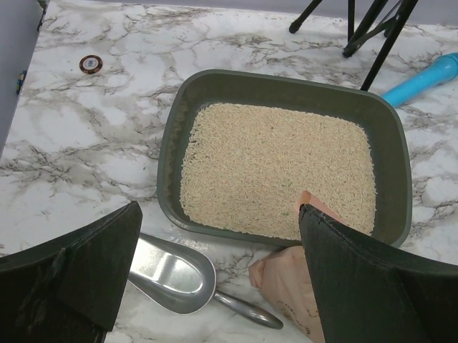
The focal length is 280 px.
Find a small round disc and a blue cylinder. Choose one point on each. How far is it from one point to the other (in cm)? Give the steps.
Small round disc: pixel (90, 64), depth ~ 49.7 cm
Blue cylinder: pixel (422, 80), depth ~ 49.9 cm
Gap in the image plane ~ 59.7 cm
Depth gap = 49.9 - 49.7 = 0.2 cm
Total distance = sqrt(gap in the image plane**2 + depth gap**2) = sqrt(59.7**2 + 0.2**2) = 59.7 cm
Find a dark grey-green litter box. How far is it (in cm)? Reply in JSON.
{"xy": [166, 146], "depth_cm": 39.0}
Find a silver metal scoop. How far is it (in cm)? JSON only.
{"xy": [172, 275], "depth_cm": 39.2}
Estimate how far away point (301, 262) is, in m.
0.305
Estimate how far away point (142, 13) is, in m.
0.548
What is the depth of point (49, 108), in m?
0.465
